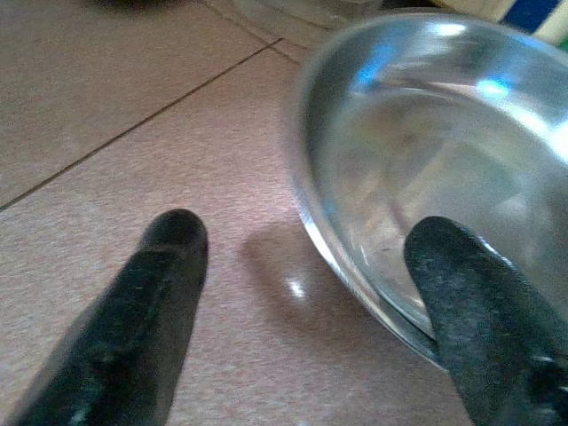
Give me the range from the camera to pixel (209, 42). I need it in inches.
7.2 inches
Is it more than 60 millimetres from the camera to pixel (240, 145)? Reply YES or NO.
YES
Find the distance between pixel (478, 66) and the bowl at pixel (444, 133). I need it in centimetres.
3.2 centimetres
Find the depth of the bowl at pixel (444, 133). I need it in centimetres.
16.4 centimetres
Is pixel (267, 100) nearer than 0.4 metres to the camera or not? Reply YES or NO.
YES
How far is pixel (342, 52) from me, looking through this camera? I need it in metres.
0.137 metres
